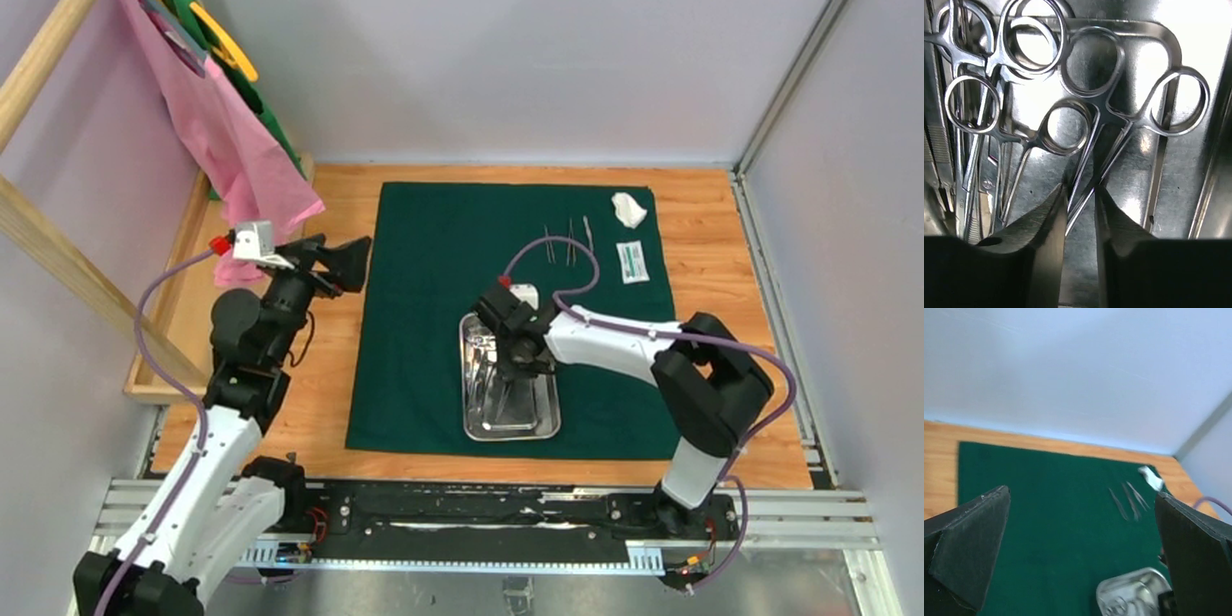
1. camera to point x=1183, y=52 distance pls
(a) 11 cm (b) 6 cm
(a)
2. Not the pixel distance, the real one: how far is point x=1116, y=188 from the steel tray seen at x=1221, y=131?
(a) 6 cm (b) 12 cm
(a)
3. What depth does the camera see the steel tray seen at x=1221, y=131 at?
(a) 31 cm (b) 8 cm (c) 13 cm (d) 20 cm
(c)
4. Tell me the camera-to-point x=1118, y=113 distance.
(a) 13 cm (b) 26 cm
(a)
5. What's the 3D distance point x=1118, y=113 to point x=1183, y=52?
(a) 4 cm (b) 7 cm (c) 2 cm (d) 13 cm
(a)
